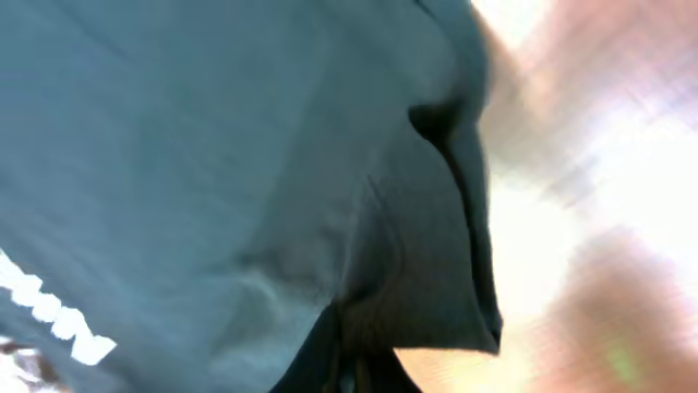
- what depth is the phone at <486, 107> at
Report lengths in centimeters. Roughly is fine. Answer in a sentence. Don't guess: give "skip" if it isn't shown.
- skip
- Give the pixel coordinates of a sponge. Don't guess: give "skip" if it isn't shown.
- skip
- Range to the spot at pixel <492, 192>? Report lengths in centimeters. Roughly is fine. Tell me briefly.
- Roughly 16 cm from the viewpoint.
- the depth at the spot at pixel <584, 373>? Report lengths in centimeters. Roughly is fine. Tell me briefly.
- Approximately 19 cm.
